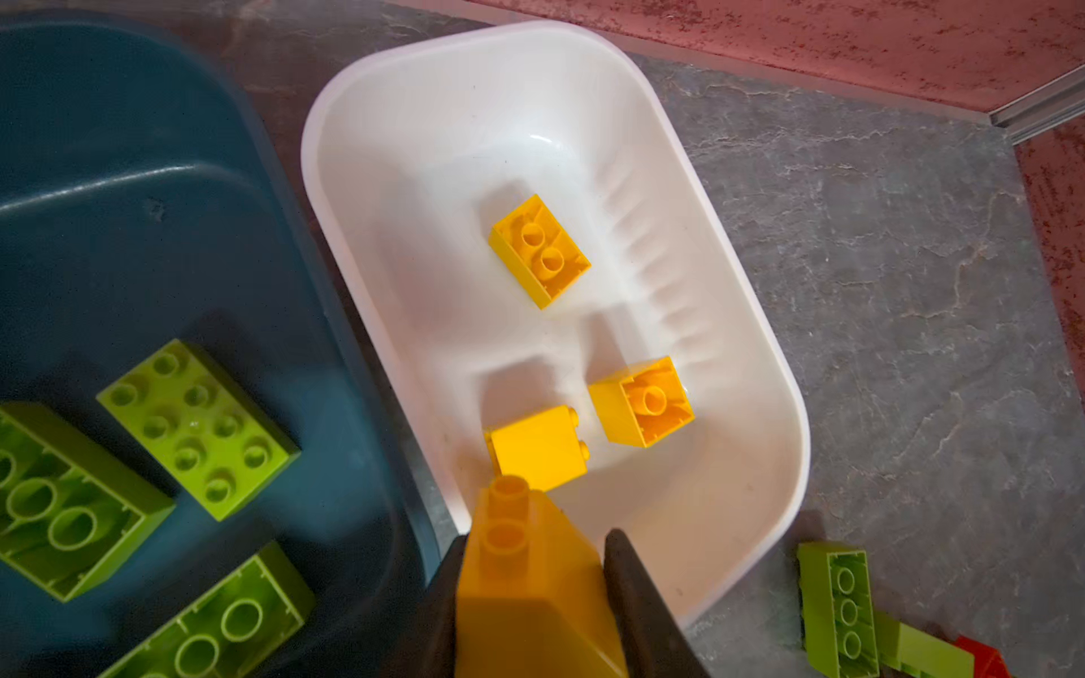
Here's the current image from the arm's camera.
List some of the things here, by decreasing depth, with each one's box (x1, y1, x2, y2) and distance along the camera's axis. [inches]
1. green toy brick: [798, 542, 880, 678], 8.8 in
2. white plastic tray: [302, 21, 809, 624], 7.8 in
3. dark blue plastic bin: [0, 14, 439, 676], 6.8 in
4. green toy brick: [97, 340, 298, 520], 5.9 in
5. green toy brick: [99, 542, 315, 678], 5.7 in

